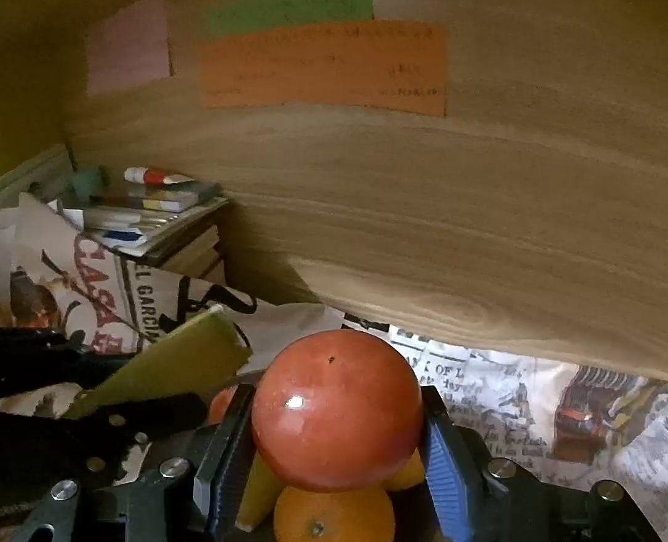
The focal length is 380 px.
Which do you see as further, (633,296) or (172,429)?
(633,296)

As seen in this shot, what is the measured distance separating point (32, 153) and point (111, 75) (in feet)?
0.522

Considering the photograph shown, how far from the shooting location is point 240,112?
288 mm

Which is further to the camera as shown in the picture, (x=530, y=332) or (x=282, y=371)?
(x=530, y=332)

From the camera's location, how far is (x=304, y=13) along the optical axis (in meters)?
0.224

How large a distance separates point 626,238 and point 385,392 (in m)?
0.224

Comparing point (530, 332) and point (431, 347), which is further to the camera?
point (431, 347)

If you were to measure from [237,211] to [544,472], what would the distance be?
340 mm

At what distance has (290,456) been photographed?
0.090m

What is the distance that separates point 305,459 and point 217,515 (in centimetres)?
3.0

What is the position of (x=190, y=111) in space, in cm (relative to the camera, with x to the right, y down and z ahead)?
(-12.8, -14.7, 30.6)

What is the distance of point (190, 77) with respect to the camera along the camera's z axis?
0.287 metres

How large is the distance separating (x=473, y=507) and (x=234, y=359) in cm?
13.5

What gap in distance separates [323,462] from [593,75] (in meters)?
0.244

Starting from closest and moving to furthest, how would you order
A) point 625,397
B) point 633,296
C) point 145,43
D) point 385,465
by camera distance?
point 385,465, point 633,296, point 625,397, point 145,43

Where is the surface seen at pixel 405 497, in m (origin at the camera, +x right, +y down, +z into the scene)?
(0.044, 0.137, 0.198)

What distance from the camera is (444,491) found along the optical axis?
7.8 centimetres

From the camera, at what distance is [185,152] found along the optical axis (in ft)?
1.089

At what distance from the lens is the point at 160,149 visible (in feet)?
1.125

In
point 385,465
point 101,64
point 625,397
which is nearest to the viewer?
point 385,465

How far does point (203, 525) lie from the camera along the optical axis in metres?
0.061

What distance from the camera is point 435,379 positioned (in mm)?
306

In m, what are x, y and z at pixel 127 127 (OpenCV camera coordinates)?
(-0.220, -0.159, 0.345)
